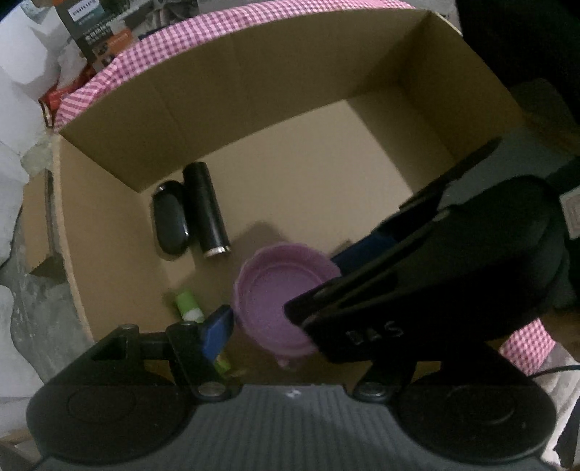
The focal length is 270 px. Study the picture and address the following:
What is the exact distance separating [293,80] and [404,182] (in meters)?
0.133

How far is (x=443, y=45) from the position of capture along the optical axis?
0.519ft

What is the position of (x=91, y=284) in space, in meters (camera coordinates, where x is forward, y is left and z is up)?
(0.104, 0.098, -0.018)

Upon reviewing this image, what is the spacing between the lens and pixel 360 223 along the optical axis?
0.219 metres

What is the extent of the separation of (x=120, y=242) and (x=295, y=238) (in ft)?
0.431

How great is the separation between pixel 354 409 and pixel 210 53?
0.193m

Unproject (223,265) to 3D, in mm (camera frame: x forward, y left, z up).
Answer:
(209, 55, -15)

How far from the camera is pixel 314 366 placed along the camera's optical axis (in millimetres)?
187

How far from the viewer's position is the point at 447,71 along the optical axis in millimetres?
176

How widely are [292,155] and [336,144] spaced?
0.139 ft

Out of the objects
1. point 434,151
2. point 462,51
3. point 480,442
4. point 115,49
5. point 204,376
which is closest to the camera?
point 480,442

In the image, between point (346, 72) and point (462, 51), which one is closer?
point (462, 51)

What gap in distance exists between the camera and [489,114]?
16.1 centimetres

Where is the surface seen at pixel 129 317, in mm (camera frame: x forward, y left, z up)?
(123, 88, -38)

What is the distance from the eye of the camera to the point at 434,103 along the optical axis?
214 millimetres

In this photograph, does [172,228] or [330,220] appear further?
[330,220]

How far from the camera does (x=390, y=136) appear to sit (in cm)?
23.7

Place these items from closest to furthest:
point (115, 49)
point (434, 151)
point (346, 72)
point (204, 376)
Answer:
point (204, 376), point (346, 72), point (434, 151), point (115, 49)

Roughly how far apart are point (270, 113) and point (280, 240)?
11.4cm

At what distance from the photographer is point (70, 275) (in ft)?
0.304

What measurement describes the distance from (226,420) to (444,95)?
28.0 centimetres

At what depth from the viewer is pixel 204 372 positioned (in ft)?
0.217

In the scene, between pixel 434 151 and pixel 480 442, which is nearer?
pixel 480 442
